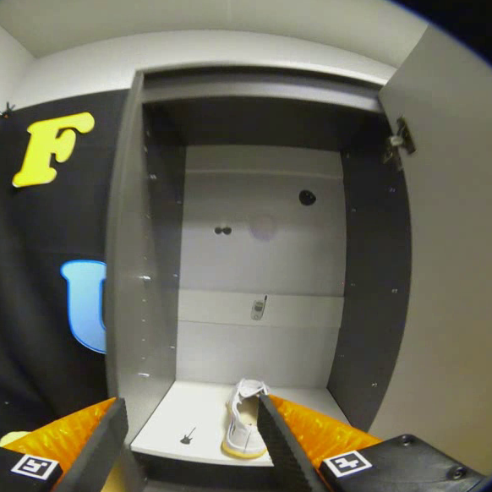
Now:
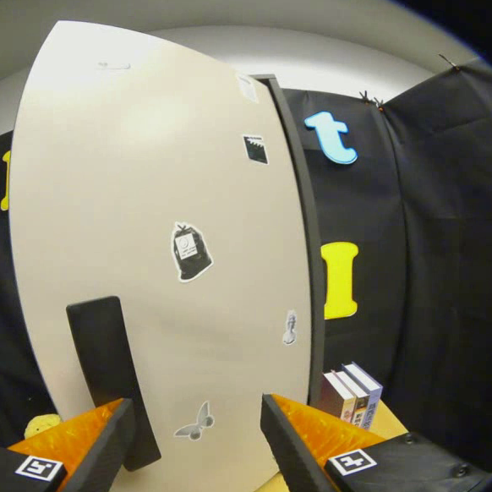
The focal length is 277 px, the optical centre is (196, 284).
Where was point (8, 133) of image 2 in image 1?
[45, 103]
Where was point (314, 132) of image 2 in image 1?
hidden
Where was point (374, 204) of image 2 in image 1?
hidden
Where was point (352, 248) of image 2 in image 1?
hidden
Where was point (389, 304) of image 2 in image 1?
hidden
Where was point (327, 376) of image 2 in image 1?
hidden
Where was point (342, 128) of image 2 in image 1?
hidden
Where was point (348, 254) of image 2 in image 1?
hidden
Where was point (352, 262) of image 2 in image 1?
hidden
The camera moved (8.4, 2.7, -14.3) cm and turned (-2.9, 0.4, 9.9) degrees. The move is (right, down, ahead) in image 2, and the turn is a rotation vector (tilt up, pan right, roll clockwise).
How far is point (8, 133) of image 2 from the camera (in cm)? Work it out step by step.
Same point in image 1: (45, 103)
Lens distortion: too large to triangulate
Depth by eye ~ 77.0 cm
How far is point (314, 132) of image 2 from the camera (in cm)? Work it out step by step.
Same point in image 1: hidden, so can't triangulate
Depth by eye ~ 84.8 cm
